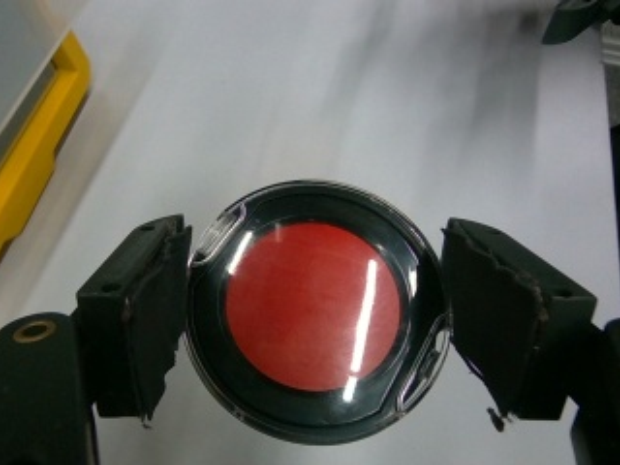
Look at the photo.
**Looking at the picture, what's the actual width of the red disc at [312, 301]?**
3.5 cm

